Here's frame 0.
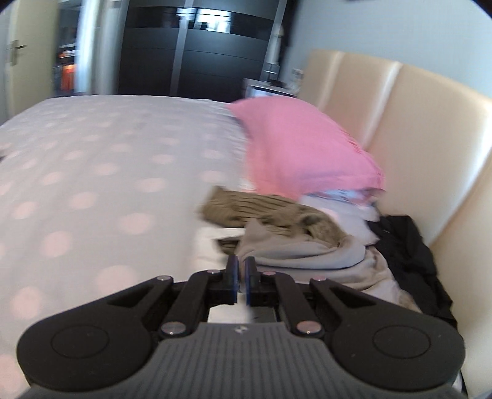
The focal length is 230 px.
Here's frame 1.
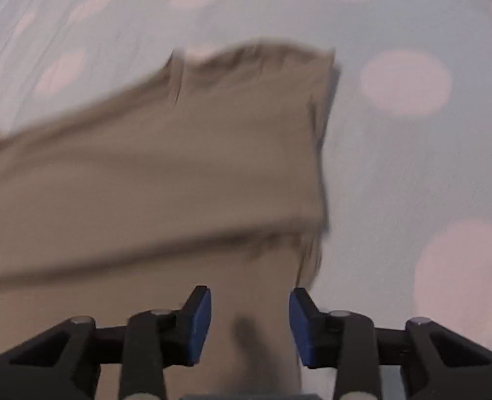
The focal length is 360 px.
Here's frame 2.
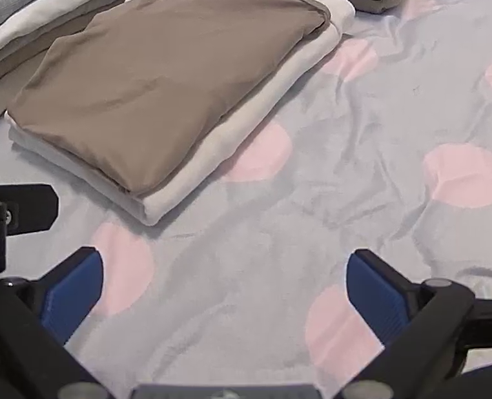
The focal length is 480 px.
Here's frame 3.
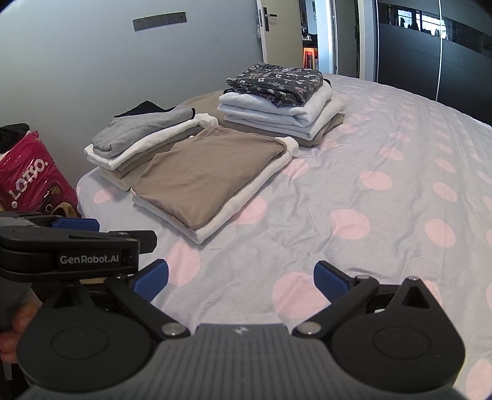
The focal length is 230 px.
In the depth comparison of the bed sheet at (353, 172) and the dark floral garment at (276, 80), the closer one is the bed sheet.
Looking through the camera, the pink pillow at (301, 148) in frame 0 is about 69.7 cm away.
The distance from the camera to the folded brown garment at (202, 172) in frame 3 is 41.6 cm.
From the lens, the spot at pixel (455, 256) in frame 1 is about 18.4 cm away.
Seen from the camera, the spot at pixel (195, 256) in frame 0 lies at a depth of 44.3 cm.
